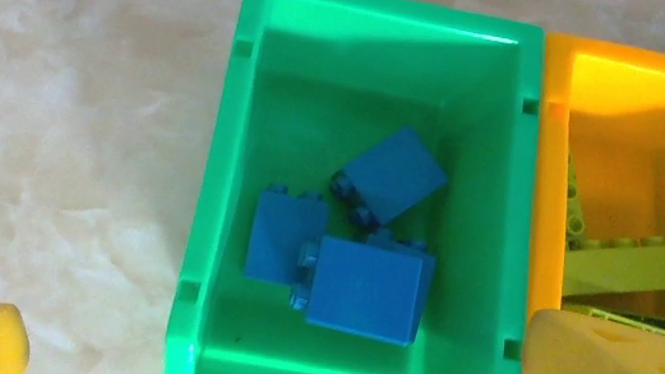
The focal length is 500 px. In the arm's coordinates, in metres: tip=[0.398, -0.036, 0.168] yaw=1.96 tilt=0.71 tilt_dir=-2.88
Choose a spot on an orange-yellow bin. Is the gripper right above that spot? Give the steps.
Orange-yellow bin: at (612, 96)
Where the gripper would land: (239, 299)
Error right in the picture ~ 0.161 m
Error up in the picture ~ 0.090 m
Picture right, in the arm's axes = (cos(yaw), sin(yaw)) = (cos(1.96), sin(1.96)) = (-0.379, 0.925)
Picture up, in the arm's axes = (-sin(yaw), cos(yaw)) = (-0.925, -0.379)
Move = error right * picture right + error up * picture up = 0.161 * (-0.379, 0.925) + 0.090 * (-0.925, -0.379) = (-0.144, 0.115) m
Target = tip + move = (0.398, -0.036) + (-0.144, 0.115) = (0.254, 0.079) m
Distance to move = sqrt((-0.144)**2 + 0.115**2) = 0.184 m
Lined up (within 0.02 m)? 0.184 >= 0.02, so no
